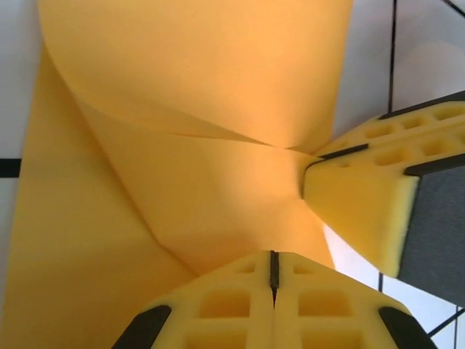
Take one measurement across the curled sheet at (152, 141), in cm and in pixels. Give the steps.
Physical size ≈ 8.5 cm
Edges: (28, 130), (313, 156)
Size in the image = √((313 - 28)² + (156 - 130)²) = 286 px
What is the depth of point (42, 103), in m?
0.071
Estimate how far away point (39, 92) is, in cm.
7.0
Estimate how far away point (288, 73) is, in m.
0.117
